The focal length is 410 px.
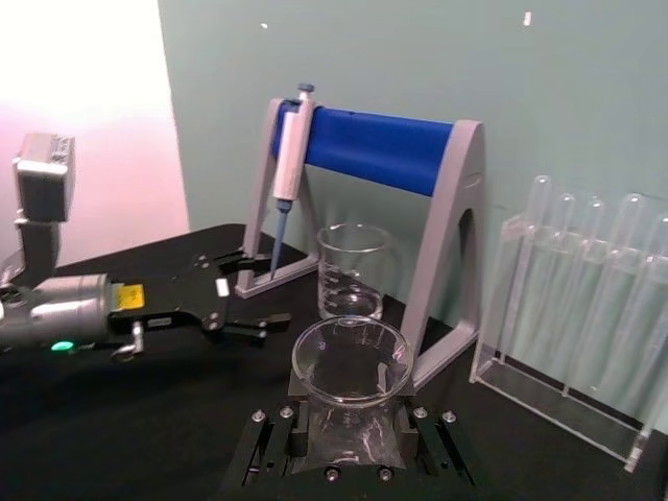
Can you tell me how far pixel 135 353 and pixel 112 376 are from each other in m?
0.161

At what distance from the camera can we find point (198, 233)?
0.794 metres

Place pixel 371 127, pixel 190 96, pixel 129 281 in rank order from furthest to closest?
pixel 190 96
pixel 371 127
pixel 129 281

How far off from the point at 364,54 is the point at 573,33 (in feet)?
0.815

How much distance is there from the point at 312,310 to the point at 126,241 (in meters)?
0.666

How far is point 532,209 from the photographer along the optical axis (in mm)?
369

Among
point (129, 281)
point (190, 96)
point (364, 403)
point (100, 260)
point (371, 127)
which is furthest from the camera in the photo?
point (190, 96)

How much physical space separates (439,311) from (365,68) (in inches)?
13.26

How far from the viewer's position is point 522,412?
1.336 feet

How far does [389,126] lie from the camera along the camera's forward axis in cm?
41.6

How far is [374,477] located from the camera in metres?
0.107

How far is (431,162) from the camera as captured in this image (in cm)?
38.6

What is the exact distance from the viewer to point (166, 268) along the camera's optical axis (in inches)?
26.37

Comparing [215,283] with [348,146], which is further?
[348,146]

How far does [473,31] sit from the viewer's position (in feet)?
1.375

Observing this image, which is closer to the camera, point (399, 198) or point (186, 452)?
point (186, 452)

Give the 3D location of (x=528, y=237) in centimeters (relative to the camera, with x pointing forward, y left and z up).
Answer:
(37.4, -18.0, 1.2)

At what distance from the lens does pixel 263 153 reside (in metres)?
0.540

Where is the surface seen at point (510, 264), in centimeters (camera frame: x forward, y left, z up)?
(40.4, -17.7, -1.4)

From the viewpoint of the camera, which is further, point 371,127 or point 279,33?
point 279,33

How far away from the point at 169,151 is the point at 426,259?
81.4cm

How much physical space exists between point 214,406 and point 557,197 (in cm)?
37.5

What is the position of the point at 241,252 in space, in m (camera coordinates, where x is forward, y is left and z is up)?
(0.415, 0.091, -0.001)
